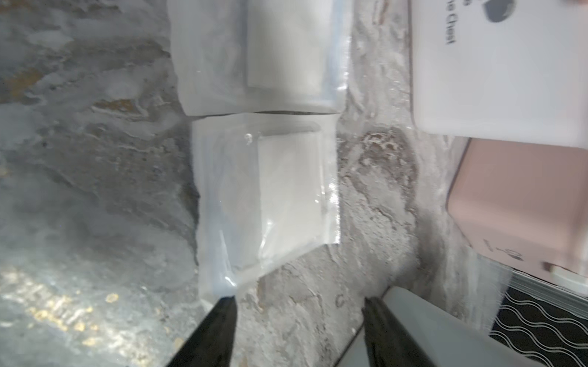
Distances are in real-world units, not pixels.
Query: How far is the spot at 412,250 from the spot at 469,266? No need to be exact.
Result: 0.24 meters
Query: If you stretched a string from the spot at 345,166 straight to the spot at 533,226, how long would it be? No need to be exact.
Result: 0.23 meters
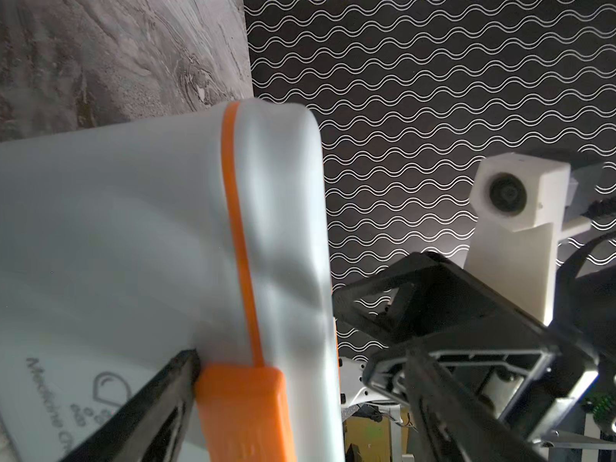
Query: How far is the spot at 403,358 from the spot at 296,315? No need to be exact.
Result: 0.08 meters
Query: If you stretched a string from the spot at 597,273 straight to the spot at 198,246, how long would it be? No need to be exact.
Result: 0.28 meters
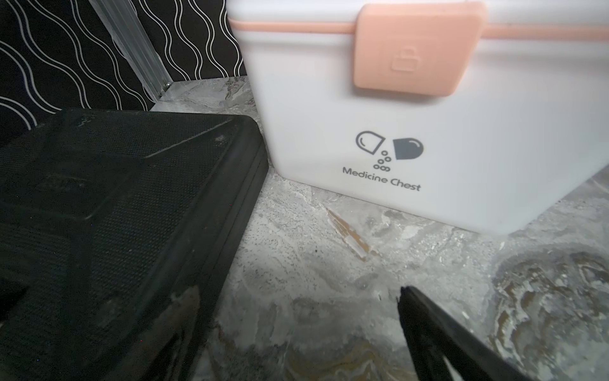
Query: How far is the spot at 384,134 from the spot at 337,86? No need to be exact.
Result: 0.04 meters
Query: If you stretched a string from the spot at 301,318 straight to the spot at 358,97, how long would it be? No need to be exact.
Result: 0.13 meters
